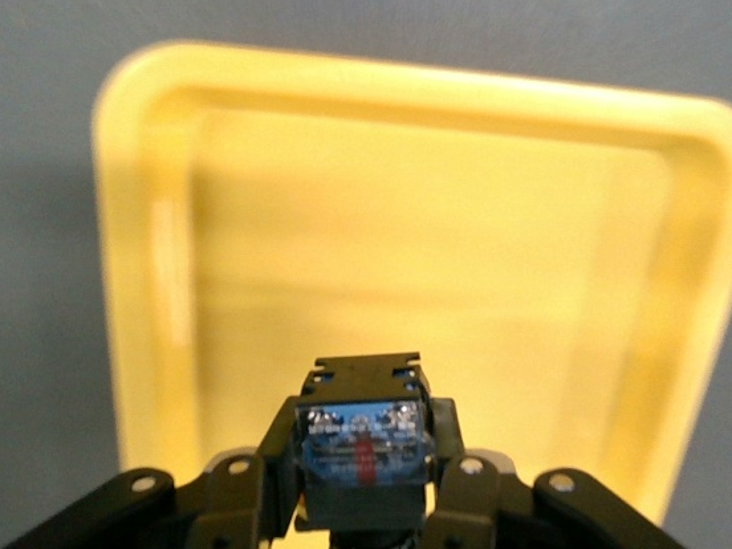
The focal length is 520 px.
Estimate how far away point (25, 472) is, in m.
0.268
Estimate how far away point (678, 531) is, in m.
0.308
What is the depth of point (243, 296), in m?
0.241
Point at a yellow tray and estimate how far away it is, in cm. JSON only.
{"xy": [543, 236], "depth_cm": 24.2}
